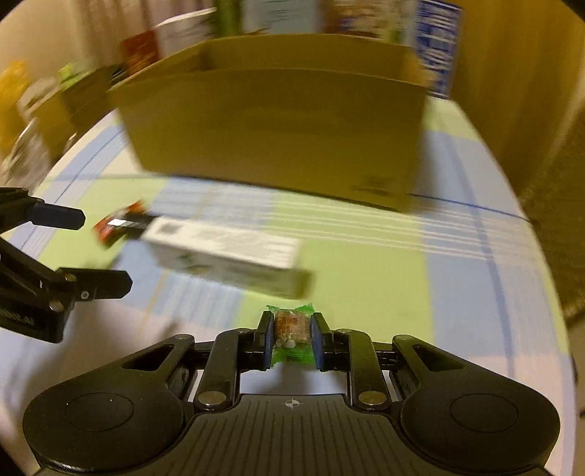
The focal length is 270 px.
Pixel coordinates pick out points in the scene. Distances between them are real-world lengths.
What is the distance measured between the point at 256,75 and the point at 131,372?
0.209 m

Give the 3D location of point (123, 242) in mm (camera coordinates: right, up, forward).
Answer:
(-176, 11, 245)

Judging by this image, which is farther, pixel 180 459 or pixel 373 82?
pixel 373 82

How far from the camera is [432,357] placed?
0.074 metres

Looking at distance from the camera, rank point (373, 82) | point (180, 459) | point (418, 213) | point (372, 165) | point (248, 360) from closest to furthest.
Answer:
1. point (180, 459)
2. point (248, 360)
3. point (373, 82)
4. point (372, 165)
5. point (418, 213)

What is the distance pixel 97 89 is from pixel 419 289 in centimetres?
148.1

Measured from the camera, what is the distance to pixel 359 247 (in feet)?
0.758

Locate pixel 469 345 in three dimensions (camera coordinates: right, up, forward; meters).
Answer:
(0.134, -0.070, 0.168)

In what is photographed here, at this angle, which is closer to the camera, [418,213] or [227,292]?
[227,292]

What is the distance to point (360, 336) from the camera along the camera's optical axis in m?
0.092

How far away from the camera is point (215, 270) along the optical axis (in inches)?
7.76

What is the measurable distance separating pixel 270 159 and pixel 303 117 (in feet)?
0.195

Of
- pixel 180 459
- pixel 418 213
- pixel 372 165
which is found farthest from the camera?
pixel 418 213

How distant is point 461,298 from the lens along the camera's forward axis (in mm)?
193

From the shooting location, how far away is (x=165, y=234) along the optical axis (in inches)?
7.74

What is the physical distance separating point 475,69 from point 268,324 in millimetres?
735

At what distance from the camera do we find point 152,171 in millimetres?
313

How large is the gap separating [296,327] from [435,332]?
0.378 ft

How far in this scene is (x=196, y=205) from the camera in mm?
273

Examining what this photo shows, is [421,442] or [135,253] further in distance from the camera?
[135,253]

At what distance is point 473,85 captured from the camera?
0.475 metres

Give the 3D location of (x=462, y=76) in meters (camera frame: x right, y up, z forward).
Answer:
(0.414, 0.432, 0.468)

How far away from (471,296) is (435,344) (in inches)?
2.34
